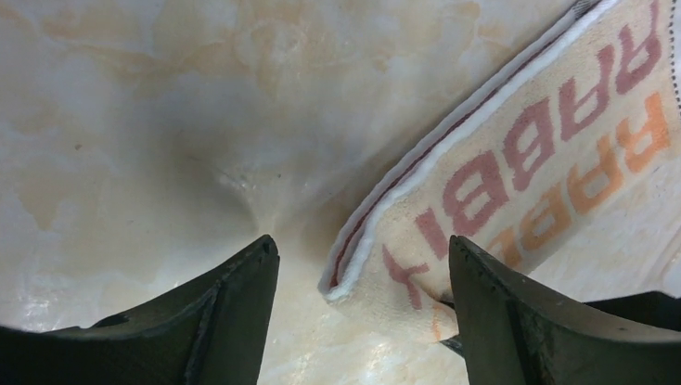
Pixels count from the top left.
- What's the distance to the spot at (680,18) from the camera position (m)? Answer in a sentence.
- Looking through the camera, the spot at (680,18) is about 0.225 m away.
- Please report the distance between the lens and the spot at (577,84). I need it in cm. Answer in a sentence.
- The spot at (577,84) sits 20.2 cm from the camera.
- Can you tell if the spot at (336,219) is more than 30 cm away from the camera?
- no
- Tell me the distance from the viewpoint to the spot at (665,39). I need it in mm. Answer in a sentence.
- From the lens, the spot at (665,39) is about 226 mm away.
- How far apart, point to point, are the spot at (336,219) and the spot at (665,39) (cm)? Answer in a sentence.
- The actual distance between the spot at (336,219) and the spot at (665,39) is close to 22.7 cm.
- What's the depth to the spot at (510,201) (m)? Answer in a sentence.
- The z-distance from the camera to the spot at (510,201) is 0.215 m.
